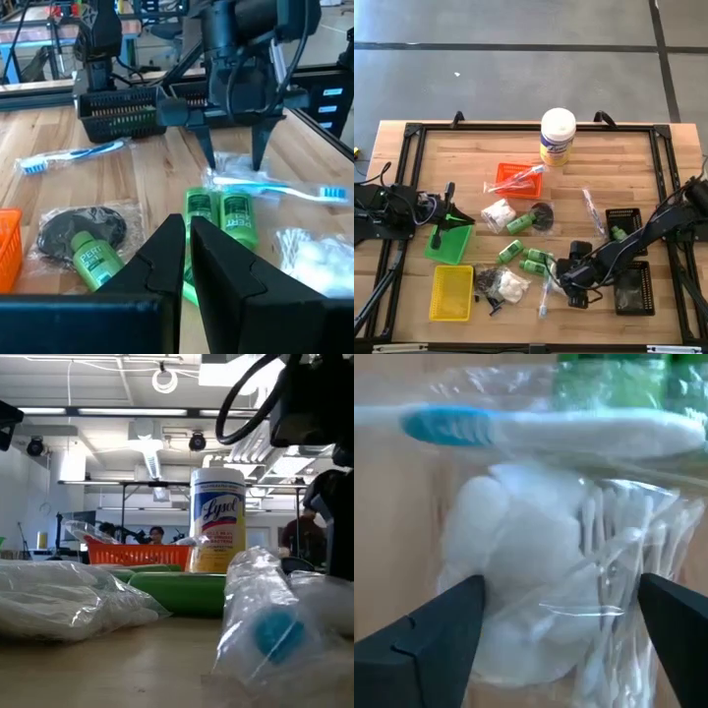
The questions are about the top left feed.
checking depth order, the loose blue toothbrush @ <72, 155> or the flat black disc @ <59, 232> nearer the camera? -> Going with the flat black disc.
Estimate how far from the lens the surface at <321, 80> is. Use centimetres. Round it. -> Approximately 75 centimetres.
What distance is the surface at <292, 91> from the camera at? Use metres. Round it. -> 0.39 metres or so.
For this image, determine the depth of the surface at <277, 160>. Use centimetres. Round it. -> Maybe 49 centimetres.
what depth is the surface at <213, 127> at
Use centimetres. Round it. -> The depth is 58 centimetres.
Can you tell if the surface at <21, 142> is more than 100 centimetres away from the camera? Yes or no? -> no
